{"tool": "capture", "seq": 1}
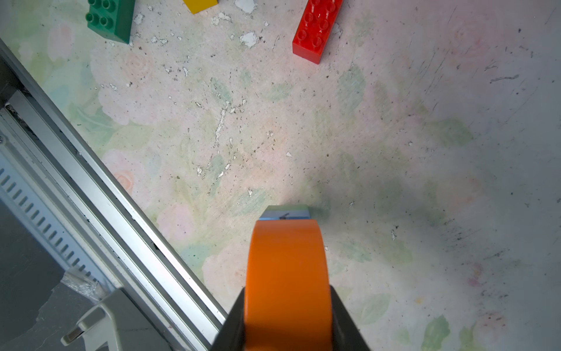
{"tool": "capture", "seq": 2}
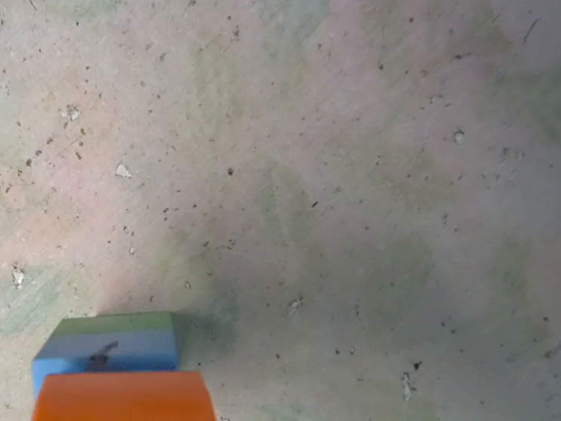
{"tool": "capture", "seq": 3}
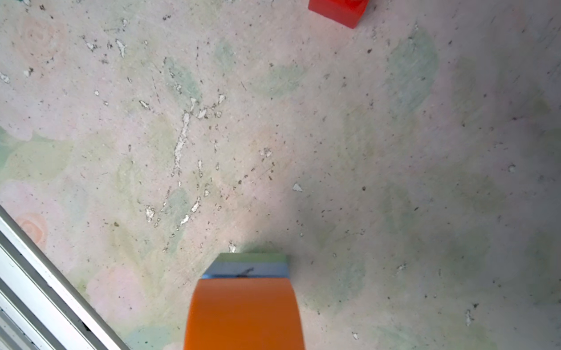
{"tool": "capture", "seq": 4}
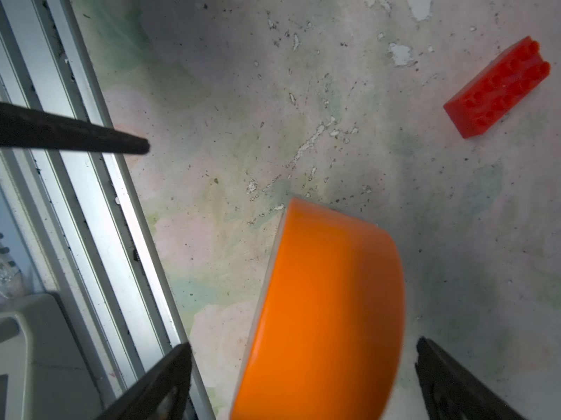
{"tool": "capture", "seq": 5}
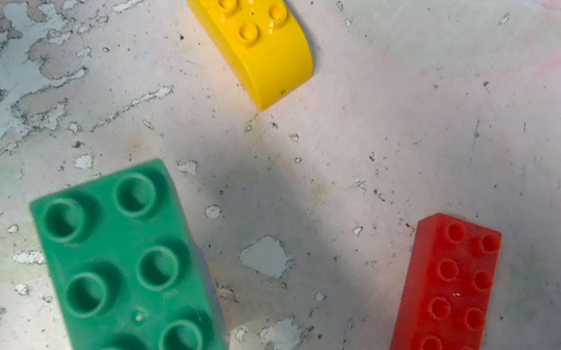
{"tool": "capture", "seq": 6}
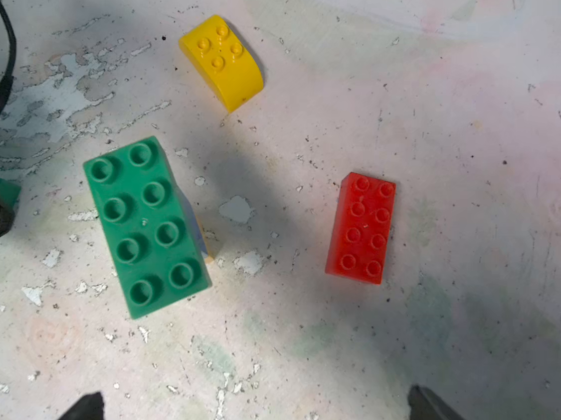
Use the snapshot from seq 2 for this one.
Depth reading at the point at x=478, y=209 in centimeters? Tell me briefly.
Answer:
About 25.2 cm from the camera.
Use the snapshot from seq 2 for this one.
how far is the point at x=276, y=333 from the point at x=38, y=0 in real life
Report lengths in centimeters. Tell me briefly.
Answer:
Around 16.5 cm, point to point.
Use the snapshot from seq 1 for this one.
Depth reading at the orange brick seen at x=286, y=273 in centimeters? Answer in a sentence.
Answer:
The camera is 7.6 cm from the orange brick seen at x=286, y=273.
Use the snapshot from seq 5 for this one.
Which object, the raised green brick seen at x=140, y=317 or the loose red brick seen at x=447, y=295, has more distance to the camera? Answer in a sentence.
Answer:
The loose red brick is more distant.
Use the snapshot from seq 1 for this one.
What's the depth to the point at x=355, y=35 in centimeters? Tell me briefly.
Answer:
About 21.8 cm from the camera.
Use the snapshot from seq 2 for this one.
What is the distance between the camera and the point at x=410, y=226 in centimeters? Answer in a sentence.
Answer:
Its depth is about 24.5 cm.
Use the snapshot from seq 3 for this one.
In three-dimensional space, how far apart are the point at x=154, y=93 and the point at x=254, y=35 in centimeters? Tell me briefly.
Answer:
Looks like 7.6 cm.
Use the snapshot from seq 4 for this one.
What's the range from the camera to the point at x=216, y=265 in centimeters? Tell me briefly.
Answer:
20.3 cm or so.
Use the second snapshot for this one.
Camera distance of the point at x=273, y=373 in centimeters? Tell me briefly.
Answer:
Depth: 23.1 cm.
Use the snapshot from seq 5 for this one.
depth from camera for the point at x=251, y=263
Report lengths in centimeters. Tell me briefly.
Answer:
18.7 cm or so.
